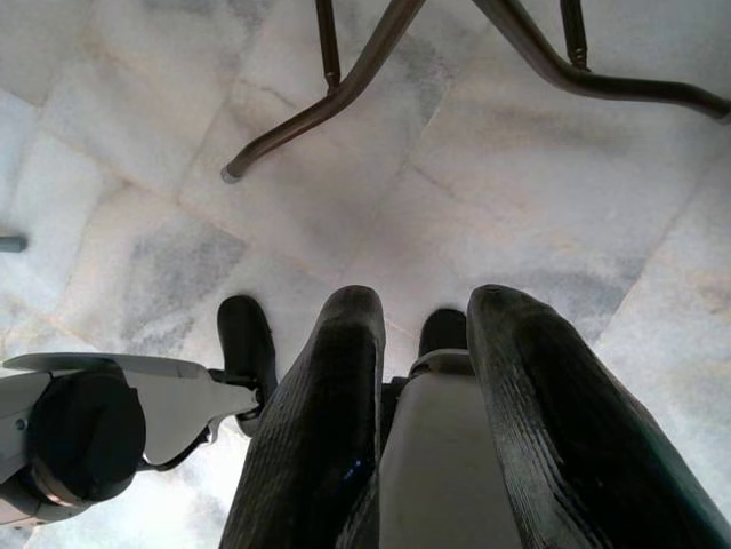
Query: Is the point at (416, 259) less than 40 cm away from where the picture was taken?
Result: No.
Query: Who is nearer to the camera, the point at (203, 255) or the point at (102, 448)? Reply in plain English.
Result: The point at (102, 448) is closer to the camera.
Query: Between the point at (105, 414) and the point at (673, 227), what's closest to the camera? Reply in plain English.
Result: The nearer one is the point at (105, 414).
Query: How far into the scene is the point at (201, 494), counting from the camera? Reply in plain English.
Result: Roughly 66.2 cm from the viewpoint.
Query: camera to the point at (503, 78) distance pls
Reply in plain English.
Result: Depth: 60.3 cm.
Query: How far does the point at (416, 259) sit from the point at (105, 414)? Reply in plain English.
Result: Around 41.0 cm.
